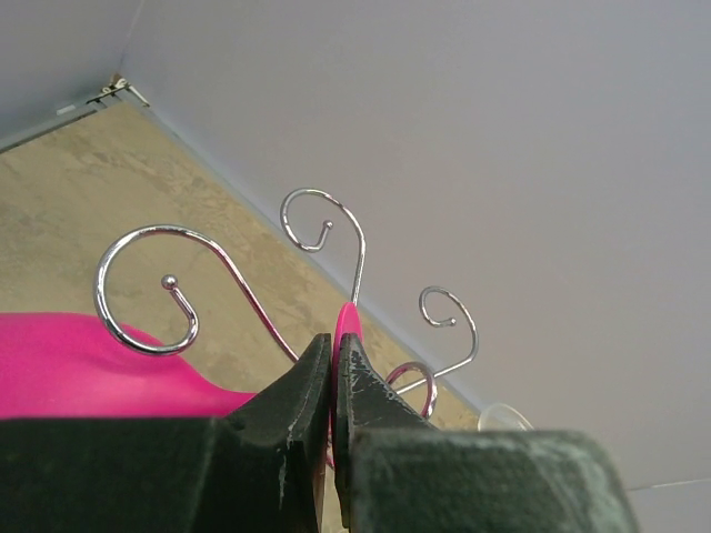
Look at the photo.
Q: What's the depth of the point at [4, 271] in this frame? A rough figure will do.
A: 0.41m.
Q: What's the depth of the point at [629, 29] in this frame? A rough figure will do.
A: 0.43m.
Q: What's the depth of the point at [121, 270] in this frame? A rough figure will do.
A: 0.49m.
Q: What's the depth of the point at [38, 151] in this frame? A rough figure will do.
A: 0.49m.
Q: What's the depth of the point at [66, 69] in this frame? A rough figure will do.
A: 0.53m.
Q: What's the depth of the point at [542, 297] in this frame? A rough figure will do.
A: 0.66m.
